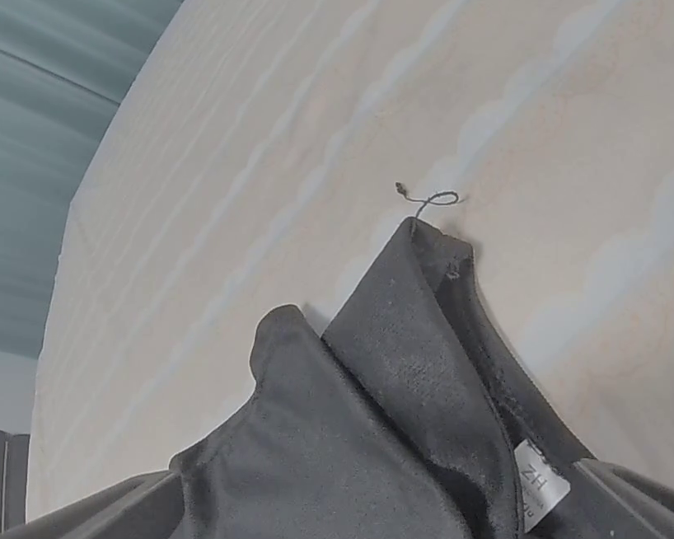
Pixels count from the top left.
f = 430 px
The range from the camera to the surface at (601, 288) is 11.4 cm.
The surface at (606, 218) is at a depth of 11.8 cm.
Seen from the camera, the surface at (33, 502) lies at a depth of 68.2 cm.
